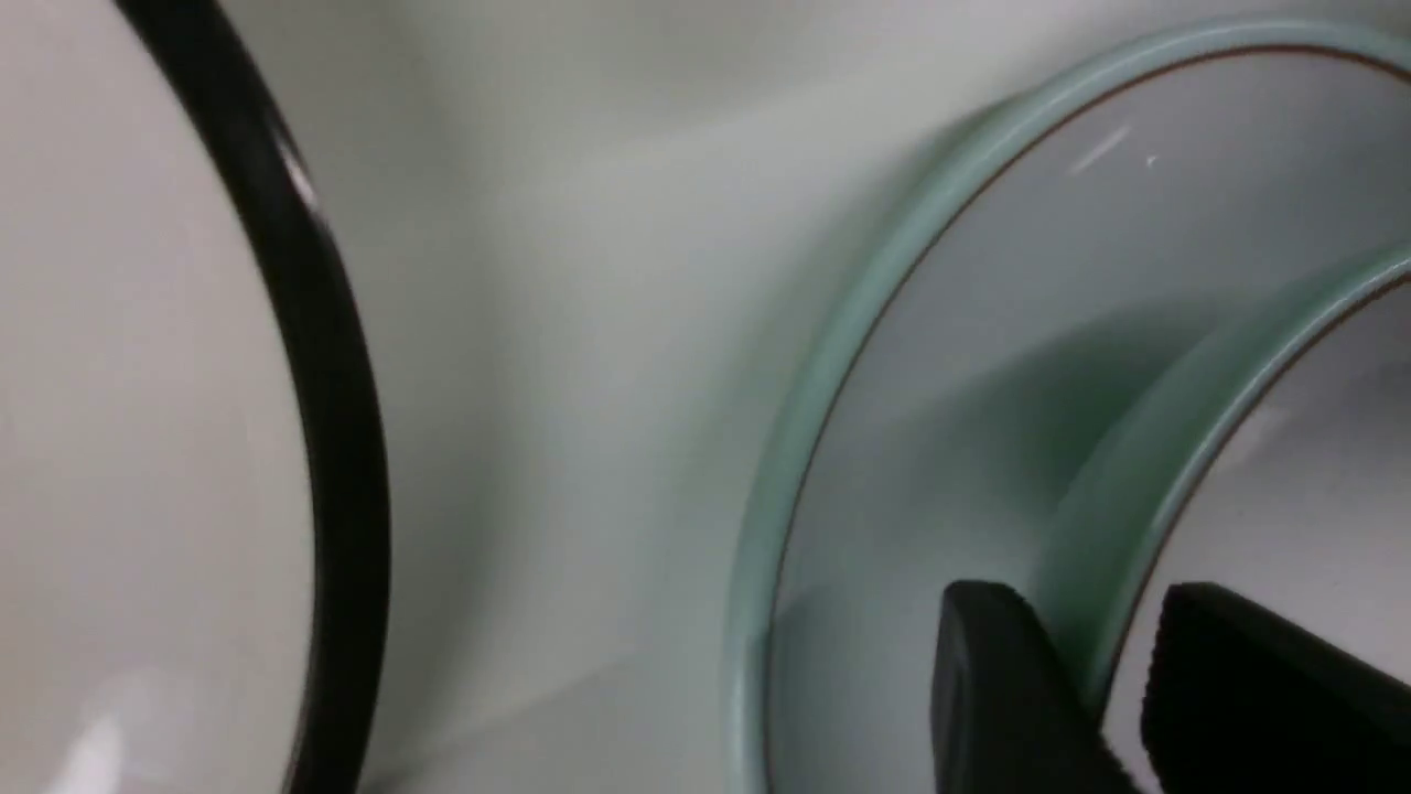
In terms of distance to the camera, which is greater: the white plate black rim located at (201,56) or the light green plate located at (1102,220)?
the light green plate
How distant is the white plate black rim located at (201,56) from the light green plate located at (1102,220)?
11.3 cm
